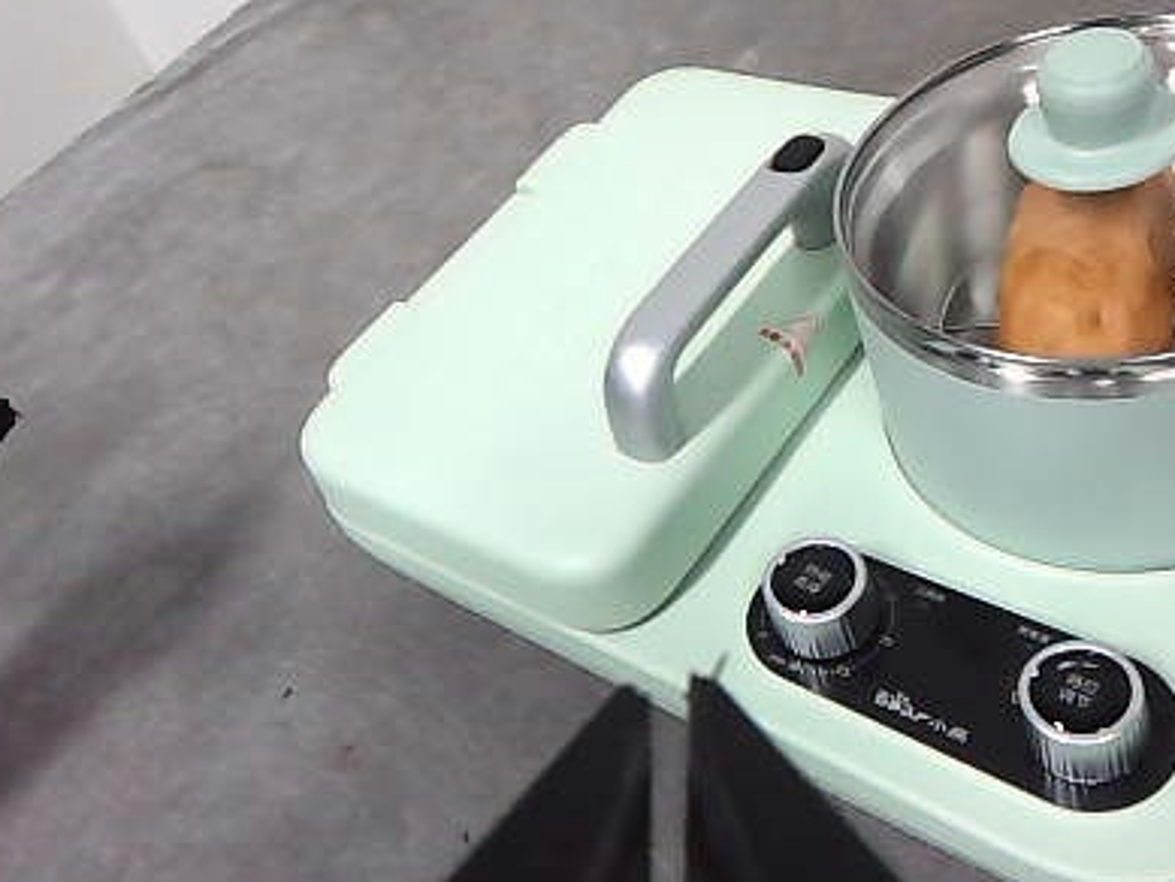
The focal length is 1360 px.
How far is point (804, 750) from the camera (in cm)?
40.3
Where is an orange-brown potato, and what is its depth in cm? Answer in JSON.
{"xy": [1091, 273], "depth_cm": 38.4}
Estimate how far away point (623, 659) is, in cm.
44.4
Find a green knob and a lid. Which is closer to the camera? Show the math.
Green knob: at (1104, 128), depth: about 36.9 cm
Lid: at (460, 451), depth: about 48.1 cm
Compare the depths: 36.9 < 48.1
Closer: green knob
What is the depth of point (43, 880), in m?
0.515
